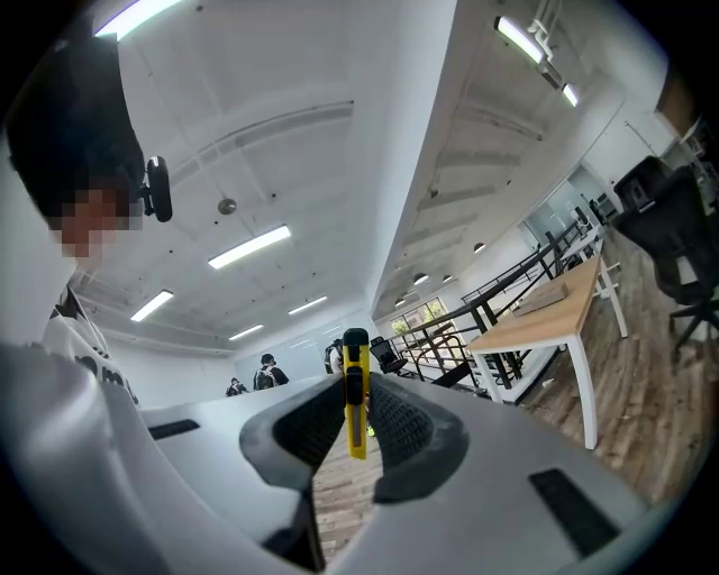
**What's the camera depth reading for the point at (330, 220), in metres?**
3.38 metres

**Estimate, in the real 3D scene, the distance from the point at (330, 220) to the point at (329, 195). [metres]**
0.64 metres

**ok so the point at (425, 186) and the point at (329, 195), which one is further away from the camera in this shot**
the point at (329, 195)

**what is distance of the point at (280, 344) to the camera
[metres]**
5.44 metres

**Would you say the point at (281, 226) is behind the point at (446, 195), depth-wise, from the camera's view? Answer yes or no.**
no

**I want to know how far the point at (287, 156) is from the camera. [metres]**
1.83 metres

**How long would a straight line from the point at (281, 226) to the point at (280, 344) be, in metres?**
4.73 metres

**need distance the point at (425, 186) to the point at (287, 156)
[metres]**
1.81 metres

